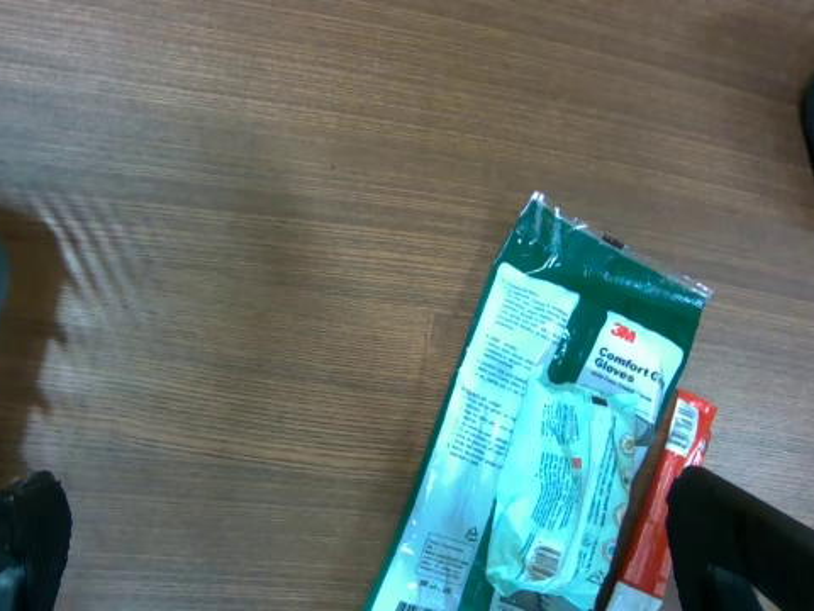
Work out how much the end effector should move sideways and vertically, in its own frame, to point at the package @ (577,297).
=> right: 11.7 centimeters, down: 6.6 centimeters
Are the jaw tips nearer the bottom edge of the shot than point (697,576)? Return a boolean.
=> false
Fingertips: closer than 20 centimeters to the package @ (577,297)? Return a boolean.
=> false
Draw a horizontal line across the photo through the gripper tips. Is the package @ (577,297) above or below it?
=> above
